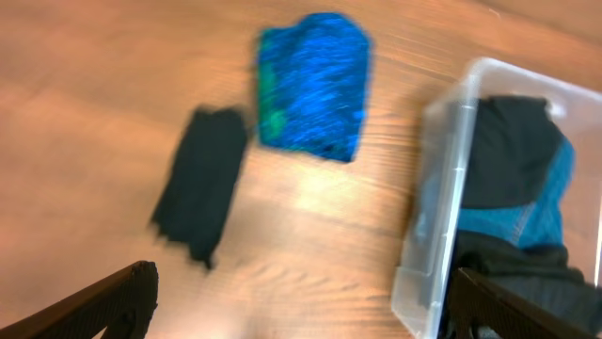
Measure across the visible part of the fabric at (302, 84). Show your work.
Physical size ≈ 15.5 cm
Edges: (259, 81), (366, 89)
Size in pixels = √((366 − 259)² + (89 − 81)²) = 107 px
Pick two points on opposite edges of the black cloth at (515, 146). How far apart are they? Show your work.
Physical size ≈ 15.3 cm
Edges: (505, 207), (524, 97)
Size in pixels = √((524 − 505)² + (207 − 97)²) = 112 px
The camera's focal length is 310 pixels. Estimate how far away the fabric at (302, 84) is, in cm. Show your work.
Distance = focal length × physical size ÷ size in pixels = 310 × 15.5 ÷ 107 = 44.9 cm
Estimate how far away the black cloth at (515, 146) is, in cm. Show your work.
Distance = focal length × physical size ÷ size in pixels = 310 × 15.3 ÷ 112 = 42.3 cm
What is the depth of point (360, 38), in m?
0.454
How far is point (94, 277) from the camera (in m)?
0.418
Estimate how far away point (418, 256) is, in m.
0.426
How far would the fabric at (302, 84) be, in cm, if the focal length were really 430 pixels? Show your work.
Distance = focal length × physical size ÷ size in pixels = 430 × 15.5 ÷ 107 = 62.3 cm
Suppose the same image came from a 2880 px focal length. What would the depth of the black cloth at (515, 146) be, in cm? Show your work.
Distance = focal length × physical size ÷ size in pixels = 2880 × 15.3 ÷ 112 = 393.4 cm
